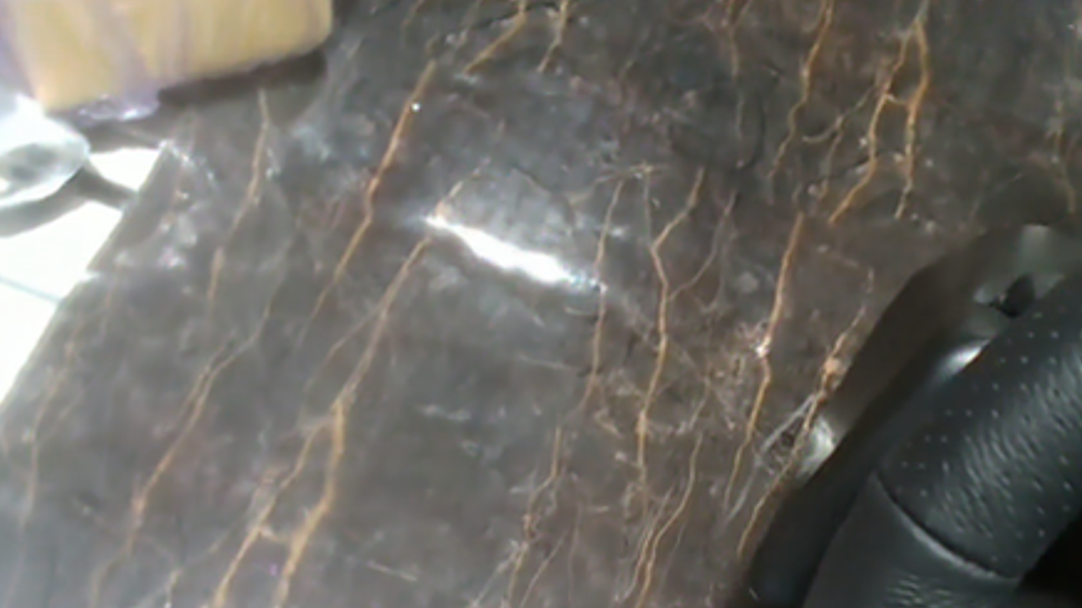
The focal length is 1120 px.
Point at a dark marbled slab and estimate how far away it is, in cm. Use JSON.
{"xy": [395, 445], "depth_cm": 35.1}
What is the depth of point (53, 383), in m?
0.34
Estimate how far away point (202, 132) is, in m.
0.38
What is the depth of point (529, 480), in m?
0.36
